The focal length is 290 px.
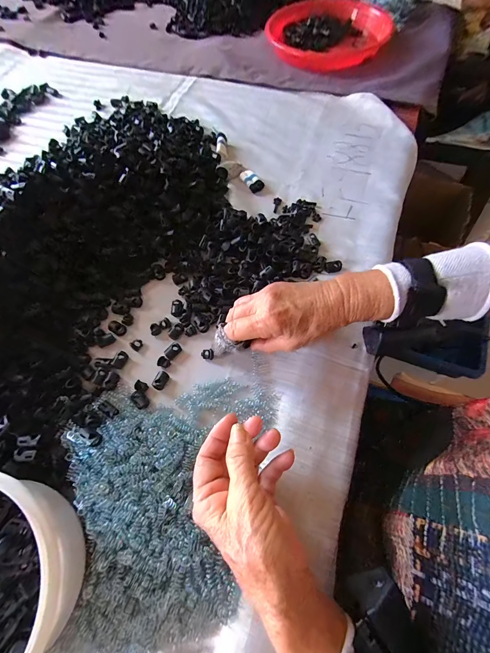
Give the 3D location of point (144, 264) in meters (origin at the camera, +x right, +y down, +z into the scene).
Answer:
(-0.132, -0.078, 0.395)

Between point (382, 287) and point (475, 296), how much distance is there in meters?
0.079

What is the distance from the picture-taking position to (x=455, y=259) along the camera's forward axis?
0.273 metres

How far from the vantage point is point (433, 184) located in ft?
2.316

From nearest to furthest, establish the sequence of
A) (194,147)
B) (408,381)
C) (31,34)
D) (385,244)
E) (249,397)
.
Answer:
(249,397) → (385,244) → (194,147) → (408,381) → (31,34)

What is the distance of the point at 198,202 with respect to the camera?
420mm

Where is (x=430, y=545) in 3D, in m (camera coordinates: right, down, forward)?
(0.158, 0.188, 0.231)

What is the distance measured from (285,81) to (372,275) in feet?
1.667

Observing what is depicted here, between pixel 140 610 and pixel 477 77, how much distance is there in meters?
0.935

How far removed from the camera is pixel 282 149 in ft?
1.688

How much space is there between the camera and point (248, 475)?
202 millimetres

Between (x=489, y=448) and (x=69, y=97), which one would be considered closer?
(x=489, y=448)

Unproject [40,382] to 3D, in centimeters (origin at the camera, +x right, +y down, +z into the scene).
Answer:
(-21.2, 6.1, 30.1)

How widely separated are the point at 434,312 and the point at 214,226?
0.929ft

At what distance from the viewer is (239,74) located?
604 millimetres

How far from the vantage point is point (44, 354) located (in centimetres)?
31.8

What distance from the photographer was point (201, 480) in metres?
0.223

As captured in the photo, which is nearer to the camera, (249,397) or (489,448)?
(489,448)

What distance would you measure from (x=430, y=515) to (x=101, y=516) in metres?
0.290

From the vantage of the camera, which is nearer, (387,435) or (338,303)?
(338,303)

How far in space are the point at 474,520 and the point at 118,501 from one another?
11.36 inches

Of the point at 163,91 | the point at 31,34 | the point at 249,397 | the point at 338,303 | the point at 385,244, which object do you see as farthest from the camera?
the point at 31,34

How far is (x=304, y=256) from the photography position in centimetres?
39.1
